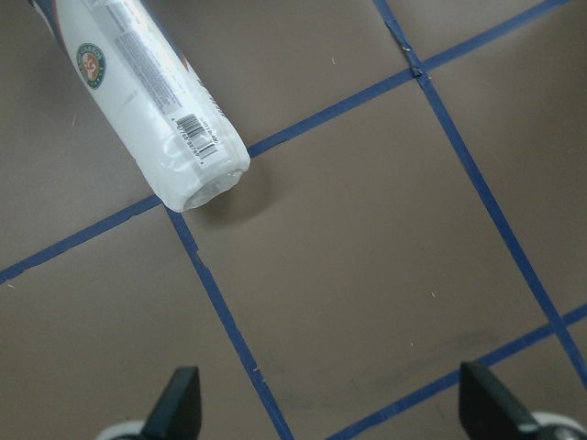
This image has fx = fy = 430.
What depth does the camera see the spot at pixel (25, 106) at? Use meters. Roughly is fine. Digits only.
0.36
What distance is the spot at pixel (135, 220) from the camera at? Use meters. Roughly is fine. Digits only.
0.36
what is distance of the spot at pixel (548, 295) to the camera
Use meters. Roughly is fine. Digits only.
0.35
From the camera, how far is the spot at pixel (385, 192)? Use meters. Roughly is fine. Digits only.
0.36
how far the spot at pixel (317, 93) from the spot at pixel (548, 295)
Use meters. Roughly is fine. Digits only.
0.25
